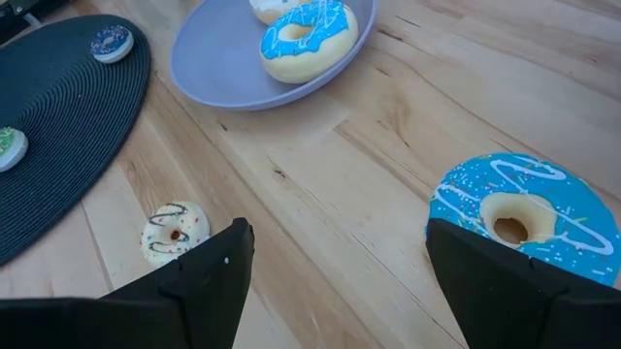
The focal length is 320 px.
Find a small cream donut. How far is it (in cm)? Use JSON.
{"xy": [178, 229], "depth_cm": 21.6}
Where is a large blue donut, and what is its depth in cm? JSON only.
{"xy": [320, 14], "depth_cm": 24.7}
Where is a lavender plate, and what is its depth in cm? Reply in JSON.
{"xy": [220, 76], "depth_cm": 29.4}
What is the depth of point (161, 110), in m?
0.304
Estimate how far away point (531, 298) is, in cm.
6.3
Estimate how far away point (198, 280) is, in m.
0.066
